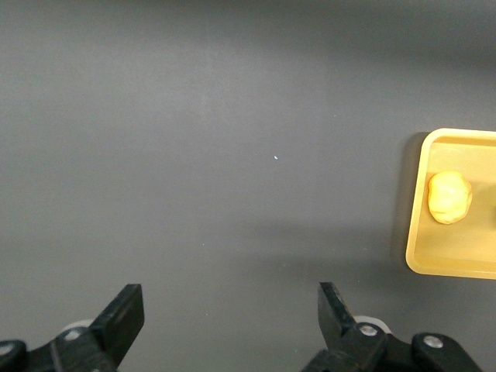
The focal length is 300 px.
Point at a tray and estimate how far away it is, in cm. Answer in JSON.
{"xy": [418, 248], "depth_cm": 55.8}
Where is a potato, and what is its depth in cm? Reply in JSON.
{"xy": [449, 198], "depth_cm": 50.0}
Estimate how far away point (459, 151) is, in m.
0.530
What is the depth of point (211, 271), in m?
0.579
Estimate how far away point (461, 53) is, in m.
0.512
